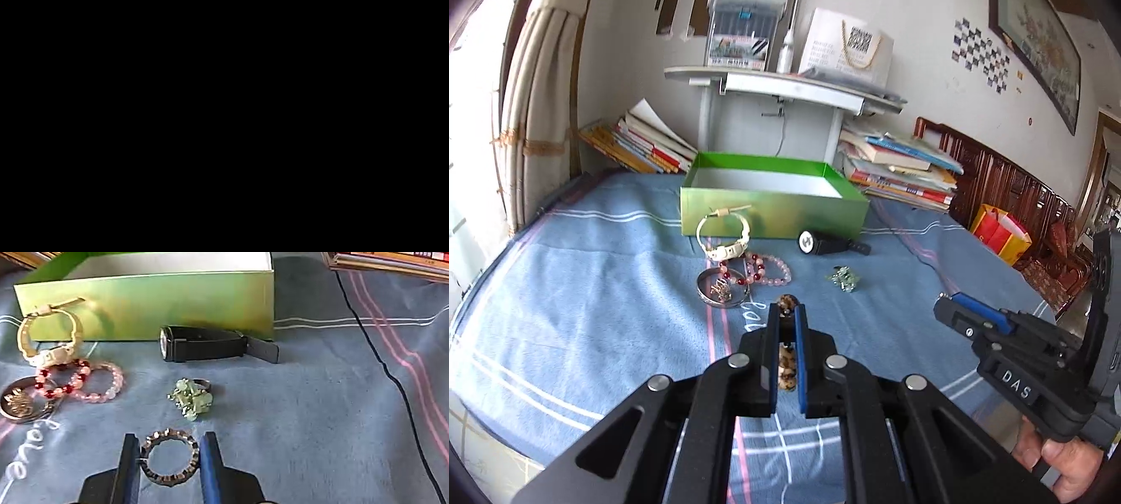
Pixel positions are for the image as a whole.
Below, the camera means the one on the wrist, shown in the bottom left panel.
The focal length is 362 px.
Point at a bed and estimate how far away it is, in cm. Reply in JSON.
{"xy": [325, 383], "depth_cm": 28.4}
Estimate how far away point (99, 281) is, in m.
0.346
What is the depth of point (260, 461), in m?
0.225
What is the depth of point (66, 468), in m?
0.237
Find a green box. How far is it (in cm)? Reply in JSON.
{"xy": [154, 300], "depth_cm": 34.5}
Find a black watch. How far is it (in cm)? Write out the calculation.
Position in the image: (207, 343)
Opposite edges: (159, 344), (277, 345)
Size in the image = √((277 − 159)² + (345 − 344)²) = 118 px
True size ≈ 10.5 cm
Depth = focal length × true size / size in the image = 362 × 10.5 / 118 = 32.2 cm
